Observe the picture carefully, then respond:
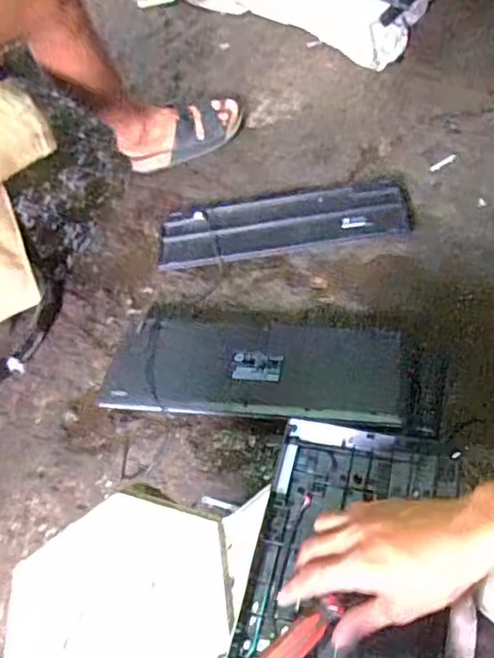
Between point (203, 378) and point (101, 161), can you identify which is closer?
point (203, 378)

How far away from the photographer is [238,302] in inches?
41.39

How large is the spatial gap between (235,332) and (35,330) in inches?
13.83

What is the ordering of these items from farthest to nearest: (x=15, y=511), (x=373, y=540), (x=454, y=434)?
(x=15, y=511) > (x=454, y=434) > (x=373, y=540)

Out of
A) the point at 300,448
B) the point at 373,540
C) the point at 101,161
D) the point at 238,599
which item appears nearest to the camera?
the point at 373,540

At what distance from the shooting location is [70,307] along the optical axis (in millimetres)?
1120

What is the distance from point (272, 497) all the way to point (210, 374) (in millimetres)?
374

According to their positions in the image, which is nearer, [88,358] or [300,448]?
[300,448]

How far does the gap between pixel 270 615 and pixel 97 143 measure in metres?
1.15

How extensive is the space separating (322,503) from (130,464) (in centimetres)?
43.1

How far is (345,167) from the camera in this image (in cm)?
120.8

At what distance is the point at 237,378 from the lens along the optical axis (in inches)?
35.78

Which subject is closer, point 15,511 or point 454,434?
point 454,434

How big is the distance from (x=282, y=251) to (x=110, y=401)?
39.0 cm

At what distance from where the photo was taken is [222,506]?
0.84 metres

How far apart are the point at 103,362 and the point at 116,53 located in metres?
0.79

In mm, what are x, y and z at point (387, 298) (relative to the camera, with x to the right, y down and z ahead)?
(233, -47, 1027)

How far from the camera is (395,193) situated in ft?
3.75

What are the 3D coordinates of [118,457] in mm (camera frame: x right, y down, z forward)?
(-183, 189, 919)

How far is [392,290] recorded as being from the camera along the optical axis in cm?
103.6

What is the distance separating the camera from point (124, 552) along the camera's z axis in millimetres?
561

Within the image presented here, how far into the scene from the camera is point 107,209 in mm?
1287

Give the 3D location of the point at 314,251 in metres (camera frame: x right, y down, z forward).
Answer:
(0.120, -0.128, 1.091)
